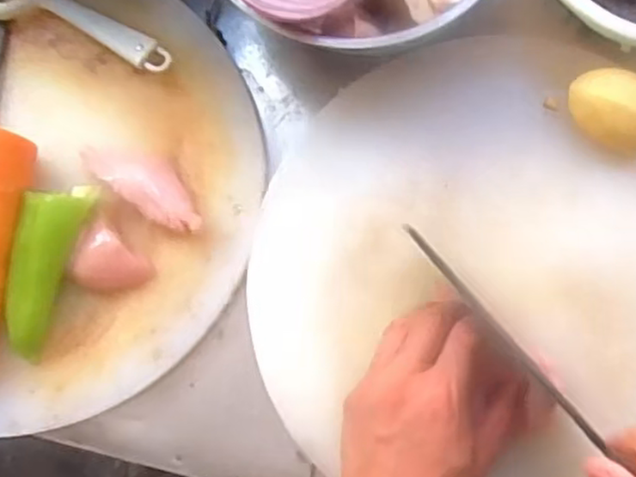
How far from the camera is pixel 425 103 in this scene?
0.51 m

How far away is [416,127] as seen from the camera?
0.51 meters

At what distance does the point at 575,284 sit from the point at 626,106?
134 mm

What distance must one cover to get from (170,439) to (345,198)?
216mm

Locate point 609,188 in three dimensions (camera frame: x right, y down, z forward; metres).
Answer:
(0.221, -0.038, 0.461)

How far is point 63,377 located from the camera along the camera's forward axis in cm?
52.8

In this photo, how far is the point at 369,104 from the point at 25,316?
0.940ft

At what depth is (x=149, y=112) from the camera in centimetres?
54.2

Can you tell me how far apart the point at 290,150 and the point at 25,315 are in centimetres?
21.6

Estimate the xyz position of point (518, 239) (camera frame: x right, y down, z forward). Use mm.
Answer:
(150, 0, 466)

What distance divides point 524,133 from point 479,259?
0.10m

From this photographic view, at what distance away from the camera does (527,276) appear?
0.46 m

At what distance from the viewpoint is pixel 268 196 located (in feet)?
1.70

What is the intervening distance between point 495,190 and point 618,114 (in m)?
0.10

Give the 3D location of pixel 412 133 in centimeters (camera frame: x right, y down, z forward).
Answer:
(7.7, -8.2, 50.4)

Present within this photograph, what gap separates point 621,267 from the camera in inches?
17.95

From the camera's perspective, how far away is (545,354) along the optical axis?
0.45m

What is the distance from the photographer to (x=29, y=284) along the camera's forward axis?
51.1 cm
